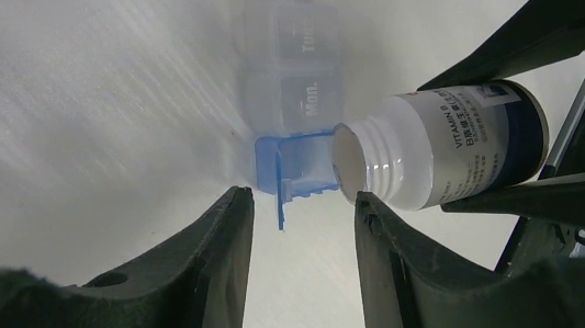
the bottle at (439,146) longest dimension	3.6 inches
the bottle at (439,146) width	1.8 inches
depth at the bottle at (439,146)	6.5 inches
